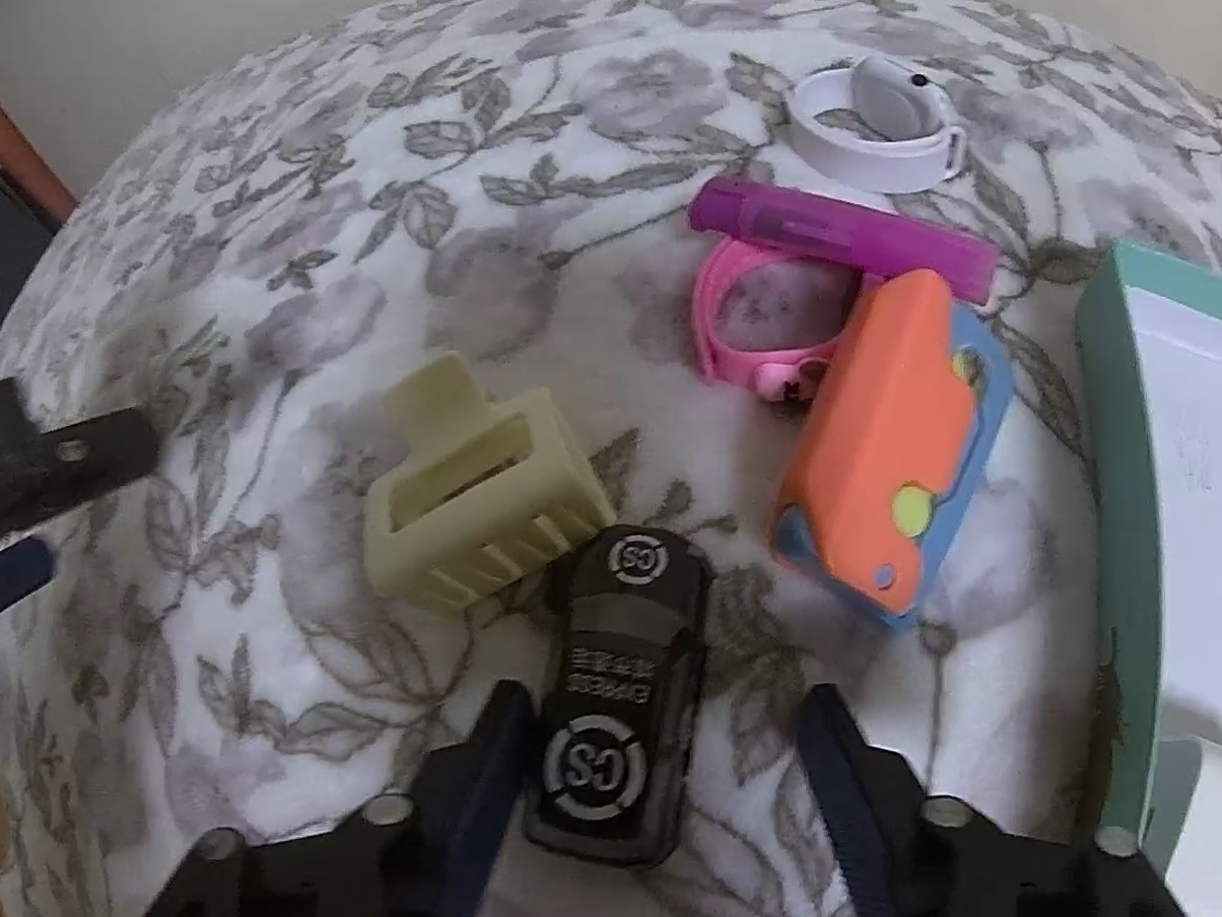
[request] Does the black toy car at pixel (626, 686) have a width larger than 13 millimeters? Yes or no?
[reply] Yes.
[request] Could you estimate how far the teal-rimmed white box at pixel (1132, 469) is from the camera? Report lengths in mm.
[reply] The depth is 106 millimeters.
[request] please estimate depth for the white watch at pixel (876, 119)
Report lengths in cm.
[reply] Somewhere near 17.2 centimeters.
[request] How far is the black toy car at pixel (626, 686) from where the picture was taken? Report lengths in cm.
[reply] Roughly 11.2 centimeters from the viewpoint.
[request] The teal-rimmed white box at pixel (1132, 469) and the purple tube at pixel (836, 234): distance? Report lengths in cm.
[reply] About 9.0 centimeters, straight-line.
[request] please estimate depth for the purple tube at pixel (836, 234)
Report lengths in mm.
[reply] Estimated at 132 millimeters.
